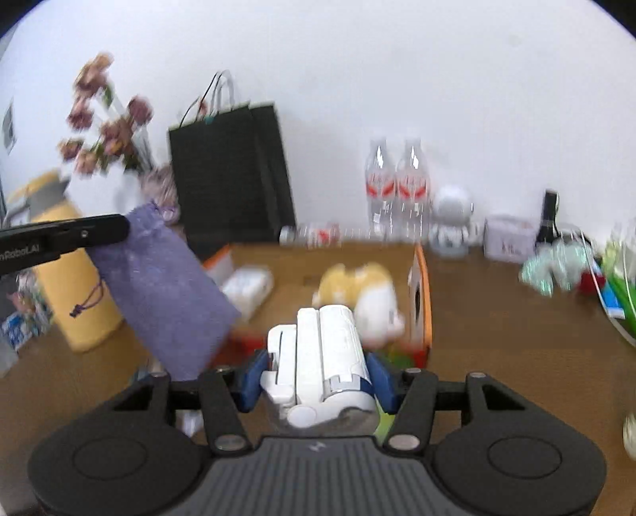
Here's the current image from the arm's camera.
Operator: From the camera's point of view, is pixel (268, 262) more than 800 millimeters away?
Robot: no
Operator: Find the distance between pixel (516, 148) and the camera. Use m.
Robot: 0.442 meters
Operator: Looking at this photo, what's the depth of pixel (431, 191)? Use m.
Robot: 0.526 meters
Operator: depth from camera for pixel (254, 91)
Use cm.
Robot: 54.4 centimeters
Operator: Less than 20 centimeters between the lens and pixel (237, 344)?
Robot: no
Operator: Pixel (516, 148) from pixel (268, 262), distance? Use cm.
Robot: 53.3 centimeters
